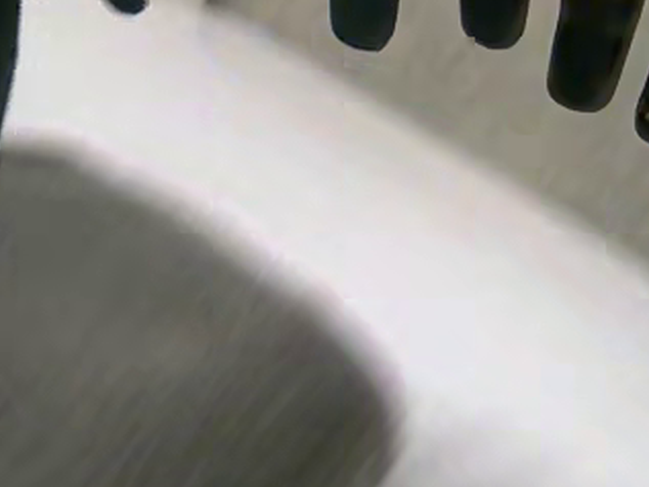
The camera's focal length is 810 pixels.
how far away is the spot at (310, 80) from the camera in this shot about 31.3 in
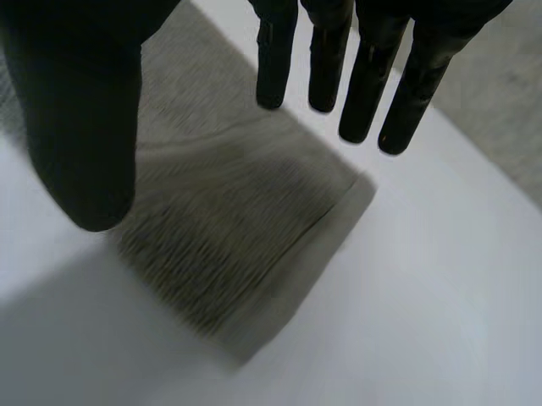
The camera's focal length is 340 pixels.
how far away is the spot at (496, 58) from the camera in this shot about 20.5 in
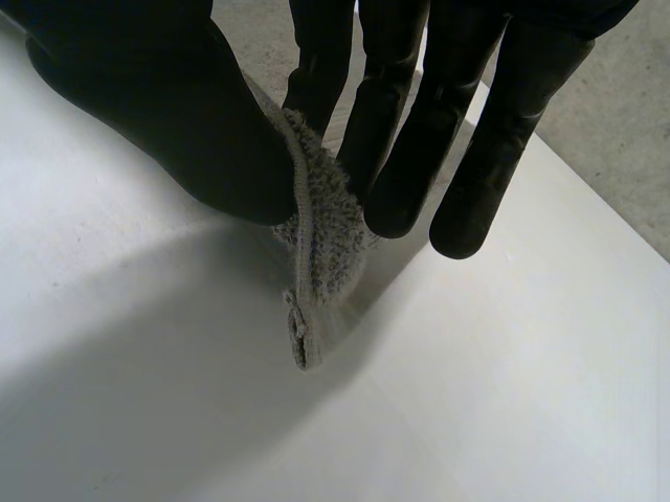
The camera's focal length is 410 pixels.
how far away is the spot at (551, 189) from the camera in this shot about 19.9 in
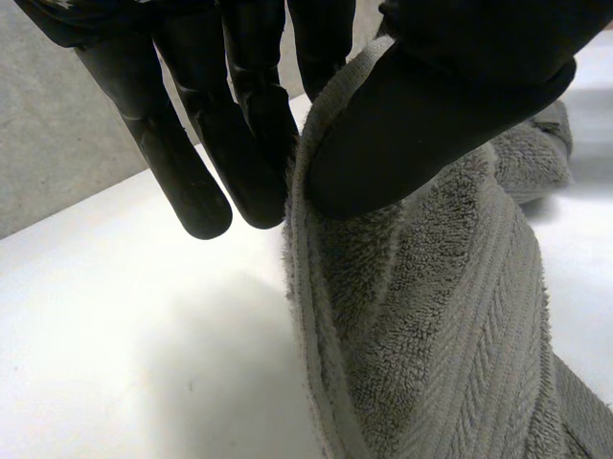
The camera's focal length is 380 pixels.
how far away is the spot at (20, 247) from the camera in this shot about 20.5 in
